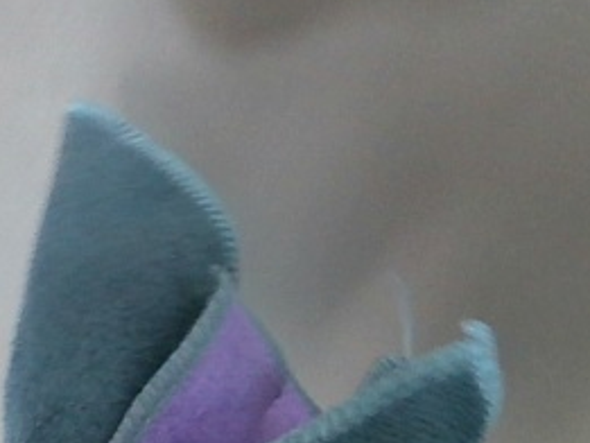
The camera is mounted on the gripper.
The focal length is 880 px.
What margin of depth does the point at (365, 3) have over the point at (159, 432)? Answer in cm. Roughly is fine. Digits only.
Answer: 20
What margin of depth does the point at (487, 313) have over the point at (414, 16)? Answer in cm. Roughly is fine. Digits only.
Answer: 8
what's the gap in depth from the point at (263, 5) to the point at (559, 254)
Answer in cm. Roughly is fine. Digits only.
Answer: 6
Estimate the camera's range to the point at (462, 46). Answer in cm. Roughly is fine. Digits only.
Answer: 38
